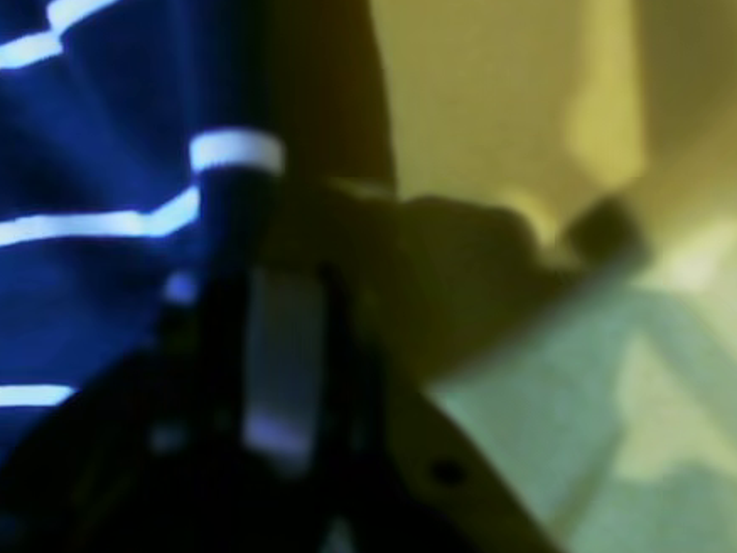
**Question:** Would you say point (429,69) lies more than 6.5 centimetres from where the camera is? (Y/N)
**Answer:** Y.

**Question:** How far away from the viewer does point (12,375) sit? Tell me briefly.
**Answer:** About 15.7 centimetres.

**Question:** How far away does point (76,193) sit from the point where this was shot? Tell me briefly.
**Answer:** 14.3 centimetres.

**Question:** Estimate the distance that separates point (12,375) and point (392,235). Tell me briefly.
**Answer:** Best guess: 7.4 centimetres.

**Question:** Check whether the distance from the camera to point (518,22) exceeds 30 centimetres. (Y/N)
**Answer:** N.

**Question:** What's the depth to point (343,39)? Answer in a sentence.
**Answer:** I'd estimate 12.8 centimetres.

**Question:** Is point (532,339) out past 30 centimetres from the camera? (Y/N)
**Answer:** N.

